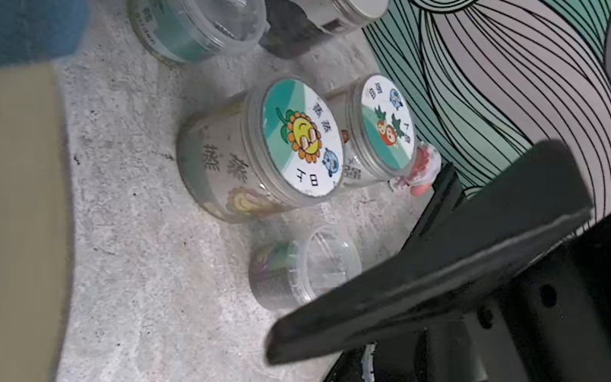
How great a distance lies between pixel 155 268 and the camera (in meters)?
0.372

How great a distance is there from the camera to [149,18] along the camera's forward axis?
38.6 centimetres

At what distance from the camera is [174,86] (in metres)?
0.414

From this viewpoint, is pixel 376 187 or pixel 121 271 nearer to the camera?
pixel 121 271

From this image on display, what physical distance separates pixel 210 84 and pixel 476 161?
1.264ft

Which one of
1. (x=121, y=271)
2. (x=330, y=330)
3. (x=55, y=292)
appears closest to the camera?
(x=330, y=330)

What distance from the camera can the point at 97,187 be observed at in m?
0.360

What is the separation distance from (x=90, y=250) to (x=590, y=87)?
0.523 metres

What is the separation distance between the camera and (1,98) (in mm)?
151

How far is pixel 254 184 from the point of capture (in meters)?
0.364

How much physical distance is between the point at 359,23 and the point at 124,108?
188 millimetres

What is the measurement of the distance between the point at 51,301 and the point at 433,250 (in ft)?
0.323

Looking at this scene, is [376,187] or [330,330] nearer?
[330,330]

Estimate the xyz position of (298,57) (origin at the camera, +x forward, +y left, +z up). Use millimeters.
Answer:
(506, -1, 108)

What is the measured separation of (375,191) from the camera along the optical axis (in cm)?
56.0

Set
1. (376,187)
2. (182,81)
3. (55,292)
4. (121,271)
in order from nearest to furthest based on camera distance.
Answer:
(55,292) → (121,271) → (182,81) → (376,187)

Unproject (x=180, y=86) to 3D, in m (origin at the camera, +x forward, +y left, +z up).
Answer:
(0.418, 0.081, 0.065)

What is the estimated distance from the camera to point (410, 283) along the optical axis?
0.113 metres

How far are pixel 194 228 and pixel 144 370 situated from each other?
98 millimetres

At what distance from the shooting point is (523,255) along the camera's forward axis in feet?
0.394

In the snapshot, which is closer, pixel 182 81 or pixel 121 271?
pixel 121 271

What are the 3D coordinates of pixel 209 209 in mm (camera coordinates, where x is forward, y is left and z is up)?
(403, 64, -16)

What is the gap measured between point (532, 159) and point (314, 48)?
433 mm
